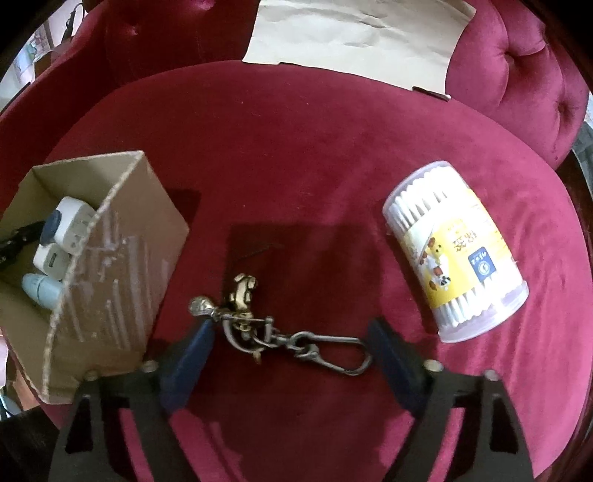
Prompt: Let me know the depth of pixel (340, 240). Use cm.
Response: ~13.8 cm

Prompt: How far into the scene is pixel (121, 394), counting from the camera? Use cm.
Response: ~5.0 cm

Prompt: How far does pixel (117, 142) sit from pixel (209, 309)? Use cm.
Response: ~24.7 cm

Prompt: Is the distance from the camera to pixel (357, 330) greater than the distance to pixel (117, 142)? (Y/N)
Response: N

